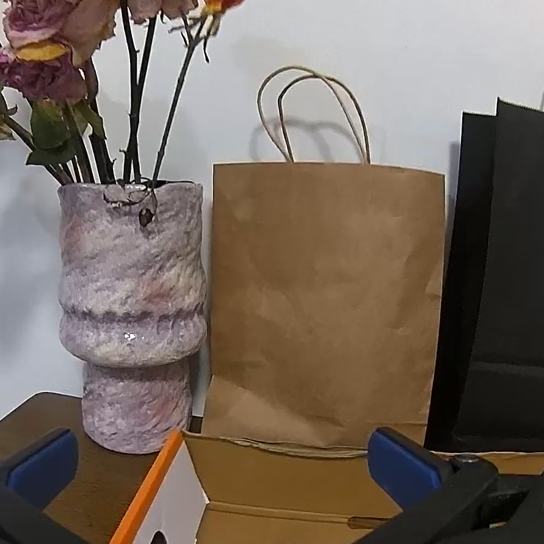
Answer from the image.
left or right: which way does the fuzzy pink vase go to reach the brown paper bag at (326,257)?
right
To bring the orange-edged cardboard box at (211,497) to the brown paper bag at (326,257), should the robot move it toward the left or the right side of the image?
right
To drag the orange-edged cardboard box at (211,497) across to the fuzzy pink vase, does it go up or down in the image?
up
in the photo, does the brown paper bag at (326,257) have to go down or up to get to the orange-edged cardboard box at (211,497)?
down
